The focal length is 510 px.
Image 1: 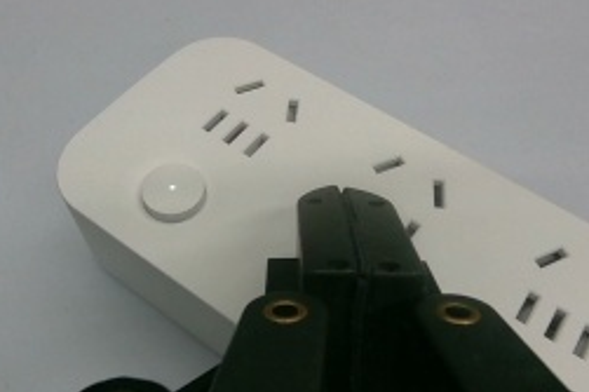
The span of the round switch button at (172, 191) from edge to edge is 14 mm.
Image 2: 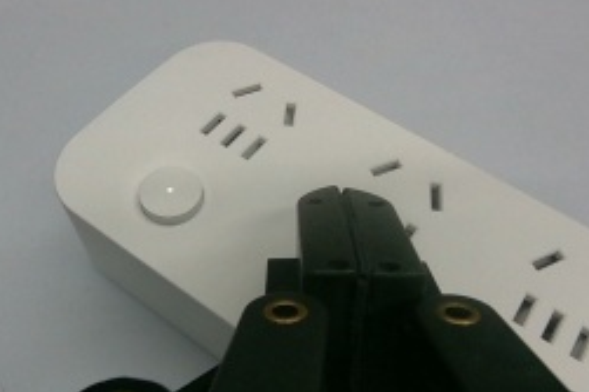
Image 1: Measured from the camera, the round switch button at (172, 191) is 112 mm away.
